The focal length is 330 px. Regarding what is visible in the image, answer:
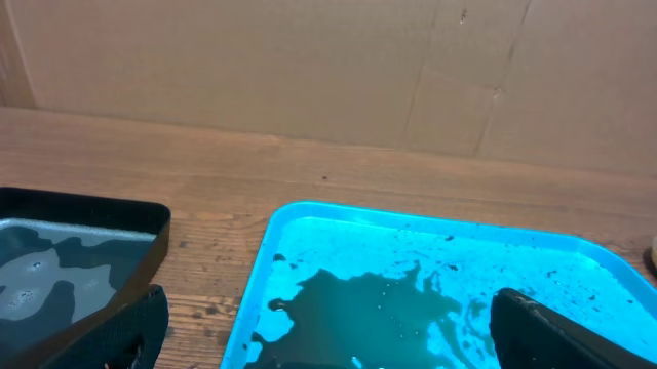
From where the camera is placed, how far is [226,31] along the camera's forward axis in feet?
1.693

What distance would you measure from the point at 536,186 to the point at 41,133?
31.44 inches

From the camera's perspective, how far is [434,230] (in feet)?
1.323

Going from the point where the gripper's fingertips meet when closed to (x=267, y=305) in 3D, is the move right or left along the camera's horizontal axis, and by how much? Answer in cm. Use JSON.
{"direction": "left", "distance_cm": 5.3}

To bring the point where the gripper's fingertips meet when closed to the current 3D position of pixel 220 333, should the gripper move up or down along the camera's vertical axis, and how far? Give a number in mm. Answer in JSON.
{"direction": "down", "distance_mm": 83}

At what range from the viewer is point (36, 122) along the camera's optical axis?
0.539 m

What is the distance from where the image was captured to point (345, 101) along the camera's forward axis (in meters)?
0.575

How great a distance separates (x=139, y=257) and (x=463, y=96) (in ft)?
1.759

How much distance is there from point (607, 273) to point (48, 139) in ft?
2.515

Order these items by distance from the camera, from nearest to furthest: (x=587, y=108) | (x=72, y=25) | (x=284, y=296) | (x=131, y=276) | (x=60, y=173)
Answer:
(x=131, y=276) < (x=284, y=296) < (x=60, y=173) < (x=72, y=25) < (x=587, y=108)

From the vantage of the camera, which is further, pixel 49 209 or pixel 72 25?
pixel 72 25

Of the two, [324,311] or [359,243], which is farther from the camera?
[359,243]

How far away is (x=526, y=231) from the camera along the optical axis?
40.8 centimetres

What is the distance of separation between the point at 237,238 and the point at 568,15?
592 millimetres

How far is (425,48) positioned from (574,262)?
37.0 centimetres

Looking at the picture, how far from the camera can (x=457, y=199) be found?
488mm

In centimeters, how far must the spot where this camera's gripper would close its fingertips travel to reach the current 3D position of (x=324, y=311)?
20.7

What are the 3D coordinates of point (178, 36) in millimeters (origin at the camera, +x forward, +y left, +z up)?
(518, 238, 234)

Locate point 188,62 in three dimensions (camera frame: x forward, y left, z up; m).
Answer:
(0.537, 0.229, 0.200)

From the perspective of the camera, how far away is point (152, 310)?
8.7 centimetres

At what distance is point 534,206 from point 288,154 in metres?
0.387

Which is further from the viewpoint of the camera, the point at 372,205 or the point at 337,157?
the point at 337,157

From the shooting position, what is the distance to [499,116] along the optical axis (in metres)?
0.593

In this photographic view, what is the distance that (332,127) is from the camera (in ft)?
1.959

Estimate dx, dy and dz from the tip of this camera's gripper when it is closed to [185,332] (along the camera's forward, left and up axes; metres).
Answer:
(0.164, 0.112, -0.082)

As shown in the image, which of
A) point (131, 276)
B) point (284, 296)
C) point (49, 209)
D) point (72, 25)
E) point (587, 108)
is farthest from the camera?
point (587, 108)

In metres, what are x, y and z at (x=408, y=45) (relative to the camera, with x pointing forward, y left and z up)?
(0.532, -0.125, 0.224)
